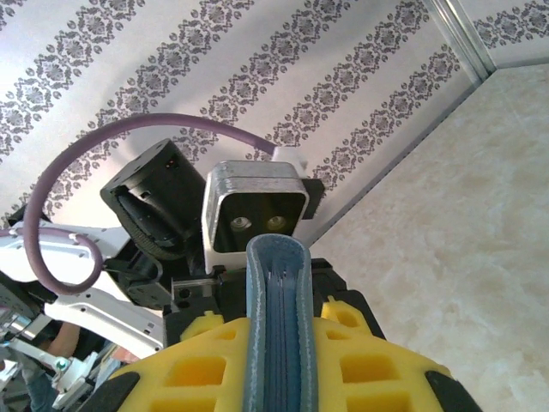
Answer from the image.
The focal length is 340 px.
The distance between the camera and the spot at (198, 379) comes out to 7.1 cm.
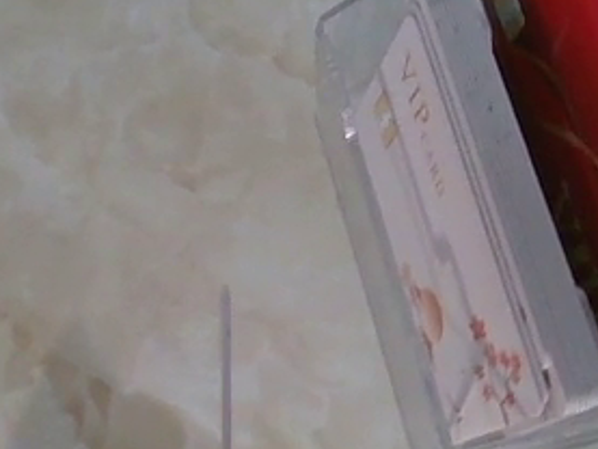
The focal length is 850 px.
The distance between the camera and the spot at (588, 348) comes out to 15.2 cm.
